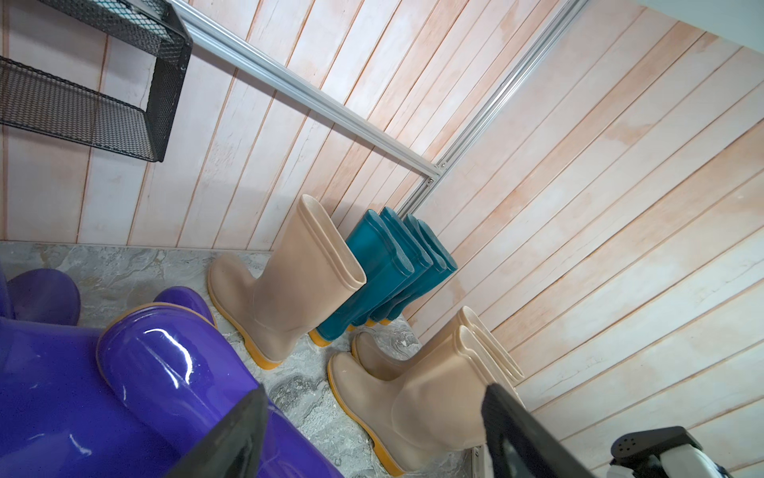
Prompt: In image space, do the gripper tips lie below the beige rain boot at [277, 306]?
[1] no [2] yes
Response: [2]

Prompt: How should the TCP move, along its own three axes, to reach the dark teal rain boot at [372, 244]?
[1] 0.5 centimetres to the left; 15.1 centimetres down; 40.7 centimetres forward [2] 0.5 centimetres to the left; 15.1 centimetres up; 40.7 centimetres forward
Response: [1]

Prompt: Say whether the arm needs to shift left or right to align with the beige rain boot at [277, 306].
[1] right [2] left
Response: [2]

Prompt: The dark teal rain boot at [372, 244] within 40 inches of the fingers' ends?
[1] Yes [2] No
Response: [1]

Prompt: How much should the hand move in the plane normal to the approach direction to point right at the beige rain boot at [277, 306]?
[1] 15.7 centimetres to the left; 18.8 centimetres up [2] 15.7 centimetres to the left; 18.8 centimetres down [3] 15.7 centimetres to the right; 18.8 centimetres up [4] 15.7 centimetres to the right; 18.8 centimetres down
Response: [2]

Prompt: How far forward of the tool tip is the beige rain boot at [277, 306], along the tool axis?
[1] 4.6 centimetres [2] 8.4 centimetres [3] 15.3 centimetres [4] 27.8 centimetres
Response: [4]

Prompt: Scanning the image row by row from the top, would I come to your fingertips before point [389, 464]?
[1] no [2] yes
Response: [2]

